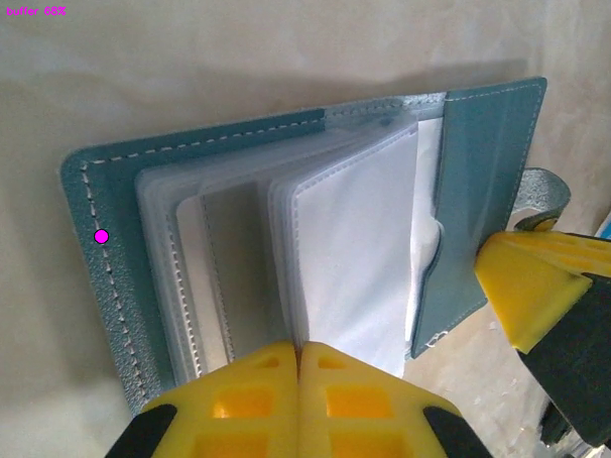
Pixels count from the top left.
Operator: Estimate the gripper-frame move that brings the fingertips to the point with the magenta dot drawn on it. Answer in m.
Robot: 0.038 m to the left, then 0.036 m up, then 0.003 m back
